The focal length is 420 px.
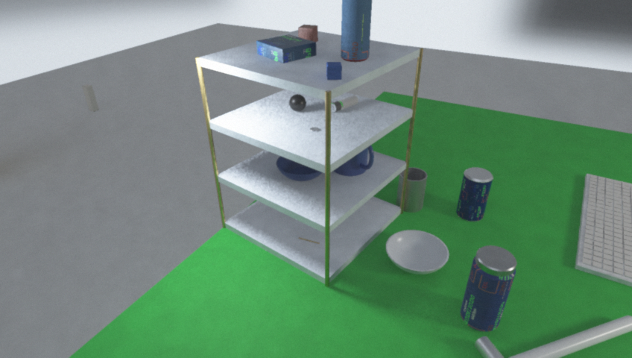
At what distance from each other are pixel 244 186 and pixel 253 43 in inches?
12.10

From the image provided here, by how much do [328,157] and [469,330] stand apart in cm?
40.9

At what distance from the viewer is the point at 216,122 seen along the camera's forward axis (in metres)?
0.872

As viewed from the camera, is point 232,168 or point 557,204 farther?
point 557,204

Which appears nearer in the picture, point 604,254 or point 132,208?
point 604,254

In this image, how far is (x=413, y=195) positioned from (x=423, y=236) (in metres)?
0.130

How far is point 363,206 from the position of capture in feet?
3.498

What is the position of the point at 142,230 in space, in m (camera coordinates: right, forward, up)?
(-0.867, 2.099, -0.256)

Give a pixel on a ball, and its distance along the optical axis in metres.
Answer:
(297,102), 0.893 metres

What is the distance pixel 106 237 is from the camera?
205.2 centimetres

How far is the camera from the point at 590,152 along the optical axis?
4.382 ft

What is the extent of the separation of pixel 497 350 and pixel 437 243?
27.3cm

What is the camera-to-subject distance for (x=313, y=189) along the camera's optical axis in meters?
0.894

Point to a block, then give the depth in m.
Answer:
(308,32), 0.876 m

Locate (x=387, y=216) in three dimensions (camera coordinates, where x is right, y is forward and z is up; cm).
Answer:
(17.5, 103.1, -9.3)

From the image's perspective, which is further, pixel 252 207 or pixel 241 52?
pixel 252 207

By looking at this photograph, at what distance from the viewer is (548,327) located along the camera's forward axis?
30.20 inches

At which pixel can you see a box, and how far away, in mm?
(286, 48), 761 mm

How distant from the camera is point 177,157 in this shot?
8.989ft

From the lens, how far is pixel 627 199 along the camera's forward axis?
108.3cm
